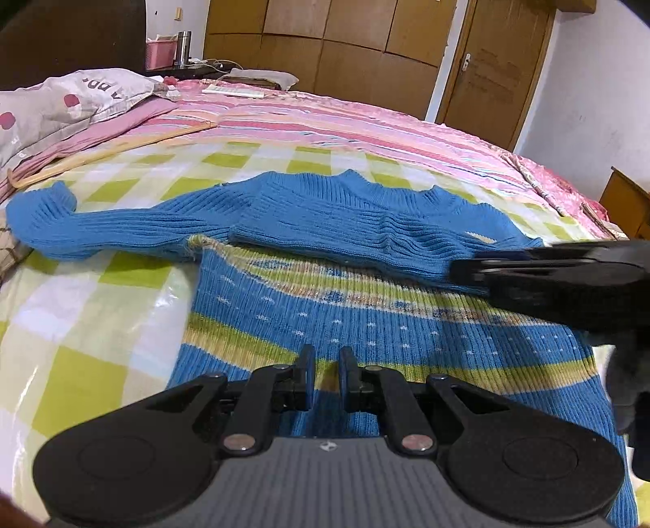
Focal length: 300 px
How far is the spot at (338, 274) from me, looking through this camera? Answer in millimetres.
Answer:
210 millimetres
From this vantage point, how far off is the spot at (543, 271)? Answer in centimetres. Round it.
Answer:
12 centimetres
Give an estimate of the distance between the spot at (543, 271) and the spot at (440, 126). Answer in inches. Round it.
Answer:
42 inches
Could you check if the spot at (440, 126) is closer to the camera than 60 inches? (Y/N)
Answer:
Y
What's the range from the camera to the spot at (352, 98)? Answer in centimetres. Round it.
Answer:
182 centimetres
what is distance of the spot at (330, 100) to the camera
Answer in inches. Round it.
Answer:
36 inches
